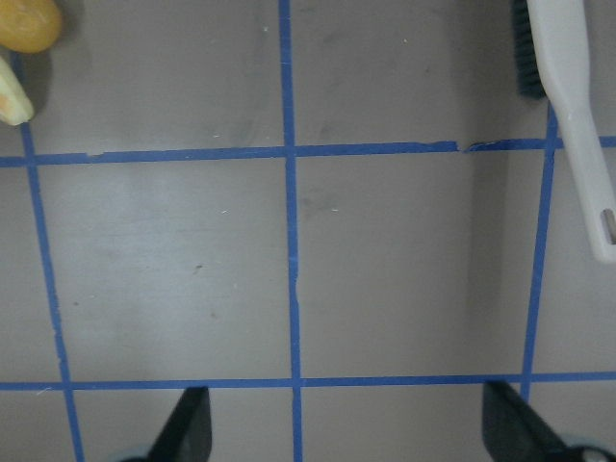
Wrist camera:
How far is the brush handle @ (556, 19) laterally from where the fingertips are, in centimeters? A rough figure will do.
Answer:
17 cm to the right
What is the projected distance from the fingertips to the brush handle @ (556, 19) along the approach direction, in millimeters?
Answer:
196 mm
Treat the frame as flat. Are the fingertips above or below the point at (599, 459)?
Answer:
above
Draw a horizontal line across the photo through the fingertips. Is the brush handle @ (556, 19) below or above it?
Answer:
above
